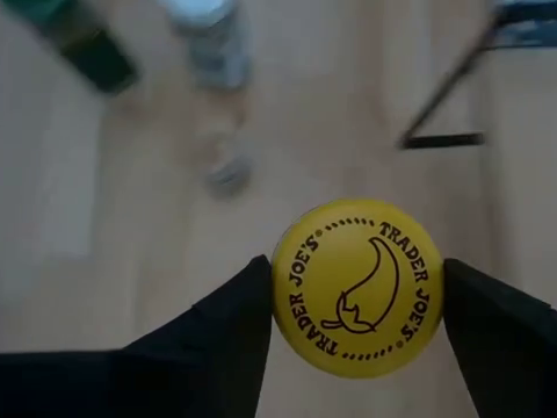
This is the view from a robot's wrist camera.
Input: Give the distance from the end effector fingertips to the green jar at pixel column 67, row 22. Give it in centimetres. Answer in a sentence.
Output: The green jar at pixel column 67, row 22 is located 27.2 centimeters from the end effector's fingertips.
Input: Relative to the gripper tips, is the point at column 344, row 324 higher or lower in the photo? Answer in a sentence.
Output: In the photo, the point at column 344, row 324 appears lower than the gripper tips.
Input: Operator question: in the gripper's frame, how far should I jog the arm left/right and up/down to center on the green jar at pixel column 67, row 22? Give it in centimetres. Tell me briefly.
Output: Move the gripper 18.2 centimeters left and 8.5 centimeters up.
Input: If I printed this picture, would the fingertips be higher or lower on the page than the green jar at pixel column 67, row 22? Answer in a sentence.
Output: The fingertips are lower in the picture.
